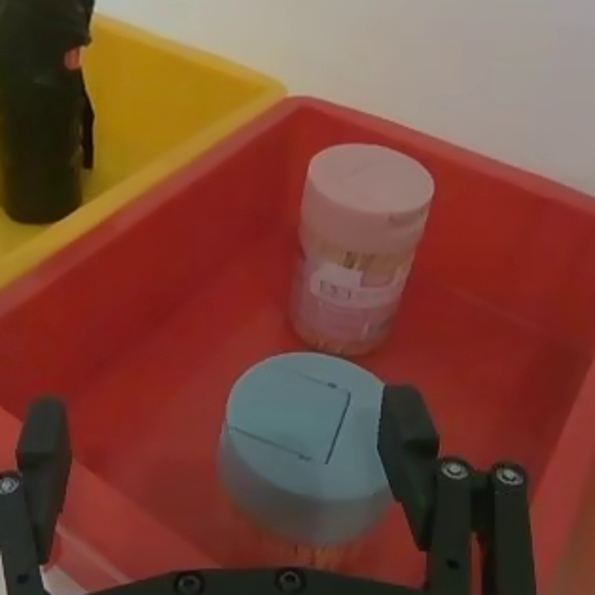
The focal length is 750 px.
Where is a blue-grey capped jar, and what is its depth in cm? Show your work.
Position in the image: (306, 451)
Opposite edges: (306, 353), (306, 542)
Span in the image = 542 - 353 = 189 px
True span ≈ 5.1 cm
Distance from the camera = focal length × true span / span in the image = 750 × 5.1 / 189 = 20.2 cm
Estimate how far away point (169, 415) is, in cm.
29.7
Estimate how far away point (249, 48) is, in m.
0.49
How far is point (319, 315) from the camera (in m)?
0.31
